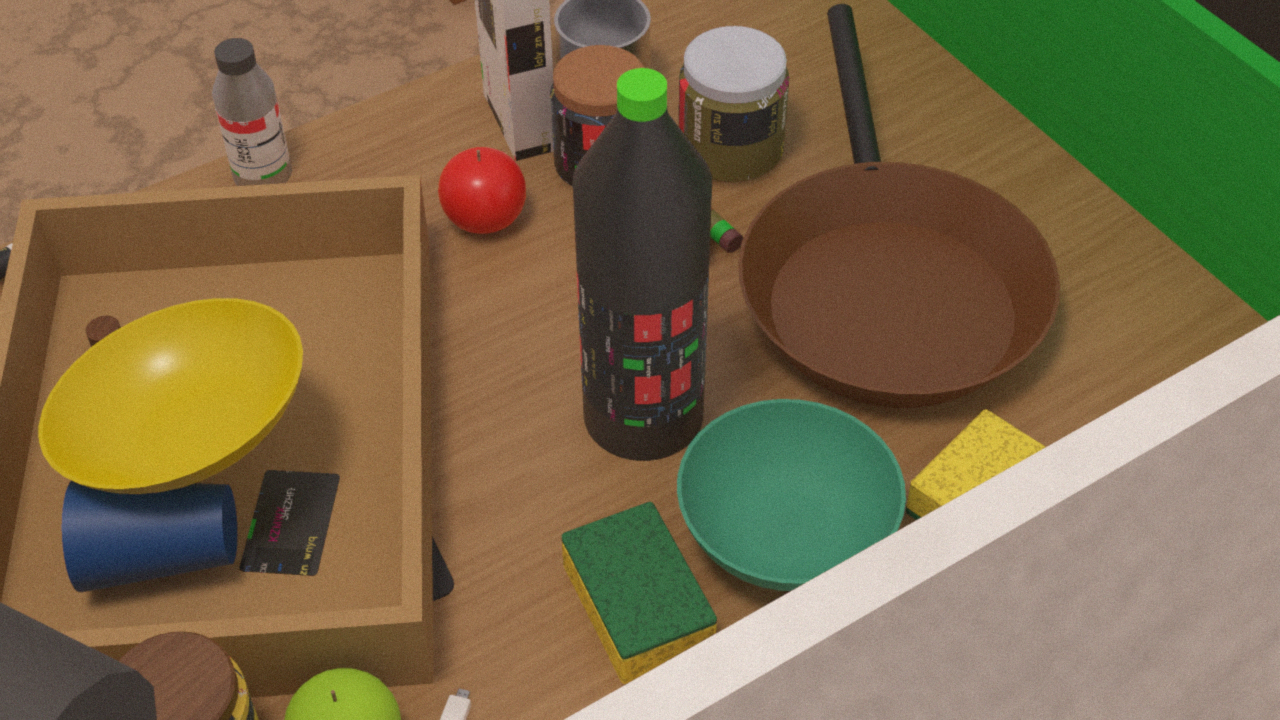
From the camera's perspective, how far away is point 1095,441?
1.946ft

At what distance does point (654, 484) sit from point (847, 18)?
46.7 centimetres

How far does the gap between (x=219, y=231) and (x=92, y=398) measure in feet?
0.640

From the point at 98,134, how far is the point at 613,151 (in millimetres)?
1697

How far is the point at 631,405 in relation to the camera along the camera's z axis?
3.870ft

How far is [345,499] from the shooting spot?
1.202 meters

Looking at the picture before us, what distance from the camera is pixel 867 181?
136.5 centimetres

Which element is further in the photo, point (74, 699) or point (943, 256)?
point (943, 256)

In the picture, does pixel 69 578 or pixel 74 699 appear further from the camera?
pixel 69 578

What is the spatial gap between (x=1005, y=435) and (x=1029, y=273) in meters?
0.171

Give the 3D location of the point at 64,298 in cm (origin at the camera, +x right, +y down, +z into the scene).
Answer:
(-44.6, -4.8, 132.8)

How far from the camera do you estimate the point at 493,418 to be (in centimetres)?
125.2

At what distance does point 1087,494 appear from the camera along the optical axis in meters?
0.586

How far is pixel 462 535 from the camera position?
3.887ft

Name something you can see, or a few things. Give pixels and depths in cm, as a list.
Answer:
- sponge (637, 590): 111.1 cm

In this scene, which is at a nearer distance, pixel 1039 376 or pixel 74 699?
pixel 74 699

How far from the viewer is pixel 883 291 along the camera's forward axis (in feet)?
4.355

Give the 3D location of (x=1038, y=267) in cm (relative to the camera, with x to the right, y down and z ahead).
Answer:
(30.3, -7.0, 130.2)
